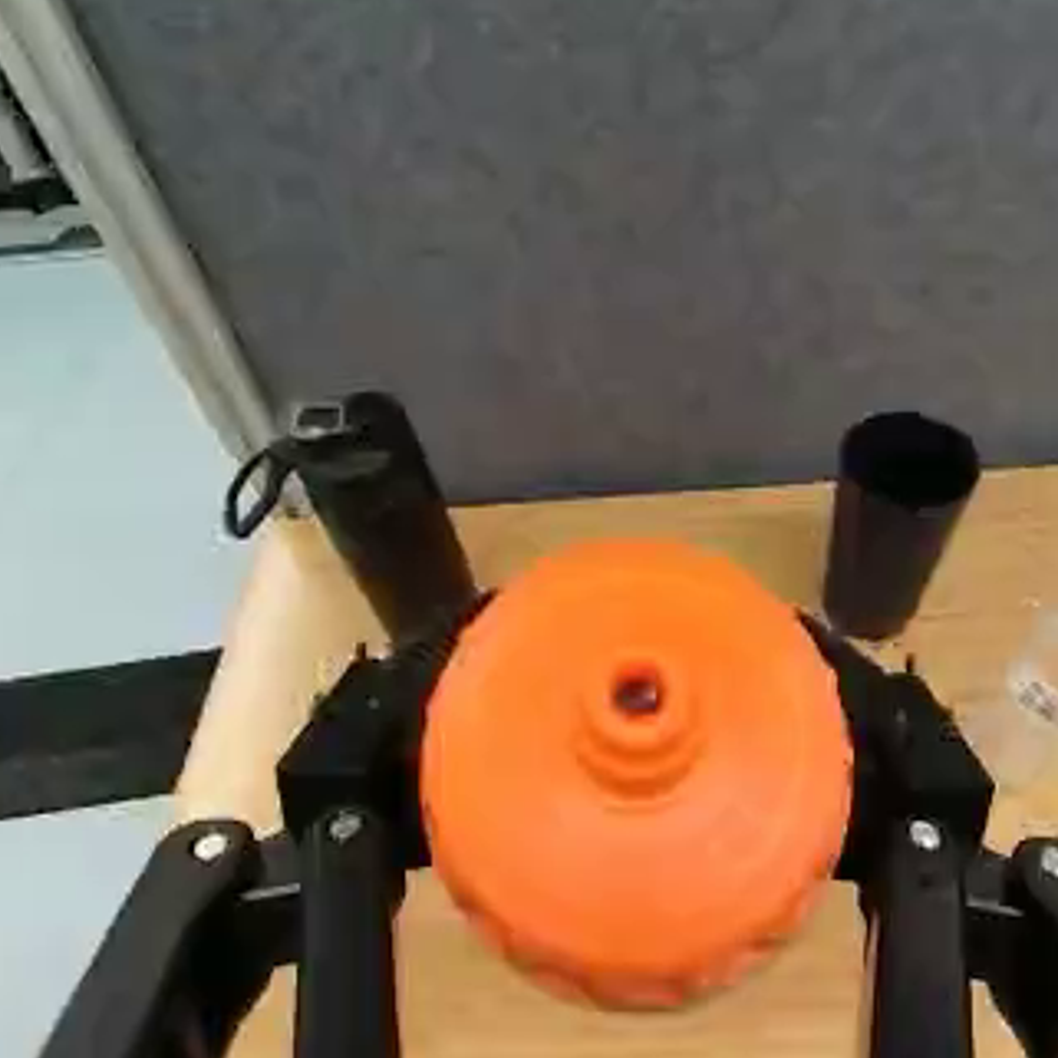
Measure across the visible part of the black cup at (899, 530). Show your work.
Actual span ≈ 7.4 cm
Edge pixels: (836, 500), (940, 550)
Span in pixels = √((940 − 836)² + (550 − 500)²) = 115 px
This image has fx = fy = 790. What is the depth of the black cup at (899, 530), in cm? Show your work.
Depth = focal length × actual span / span in pixels = 790 × 7.4 / 115 = 50.8 cm
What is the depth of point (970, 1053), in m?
0.093
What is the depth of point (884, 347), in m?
0.652
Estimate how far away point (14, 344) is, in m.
2.177
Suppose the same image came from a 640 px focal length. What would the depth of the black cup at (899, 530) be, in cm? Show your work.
Depth = focal length × actual span / span in pixels = 640 × 7.4 / 115 = 41.2 cm
